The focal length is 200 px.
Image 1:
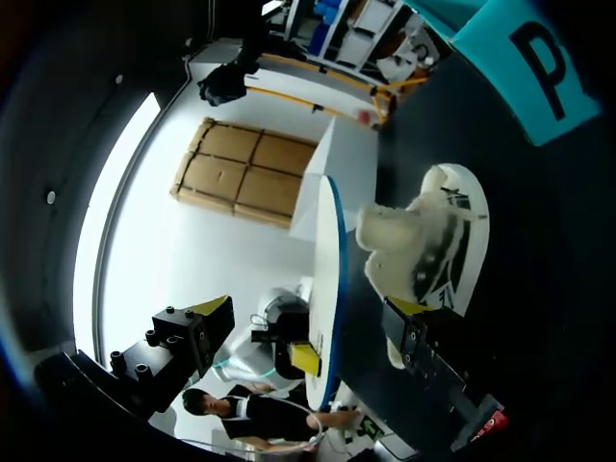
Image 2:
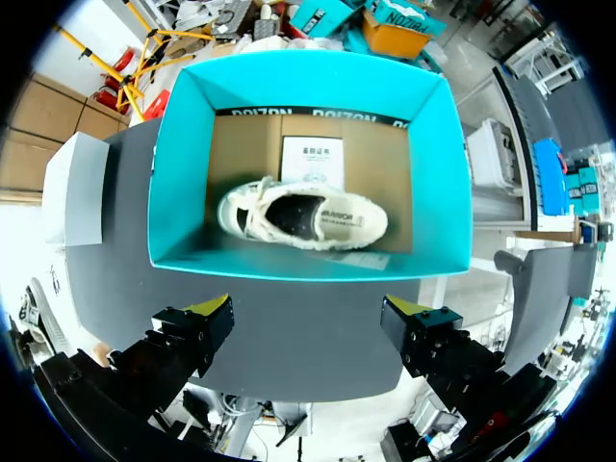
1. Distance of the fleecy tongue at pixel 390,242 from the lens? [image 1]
The fleecy tongue at pixel 390,242 lies at roughly 0.22 m from the camera.
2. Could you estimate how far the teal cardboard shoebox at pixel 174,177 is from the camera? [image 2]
The camera sees the teal cardboard shoebox at pixel 174,177 at a depth of 0.24 m.
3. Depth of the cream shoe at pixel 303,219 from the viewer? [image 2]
The camera is separated from the cream shoe at pixel 303,219 by 0.27 m.
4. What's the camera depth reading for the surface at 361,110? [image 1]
The camera sees the surface at 361,110 at a depth of 1.99 m.
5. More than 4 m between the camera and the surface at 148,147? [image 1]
no
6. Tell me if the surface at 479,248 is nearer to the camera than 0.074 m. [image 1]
no
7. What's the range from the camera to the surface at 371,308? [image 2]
The surface at 371,308 appears at a camera distance of 0.35 m.
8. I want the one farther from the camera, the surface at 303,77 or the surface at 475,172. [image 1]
Of the two, the surface at 303,77 and the surface at 475,172, the farther is the surface at 303,77.
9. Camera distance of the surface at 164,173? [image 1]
The surface at 164,173 sits 1.47 m from the camera.
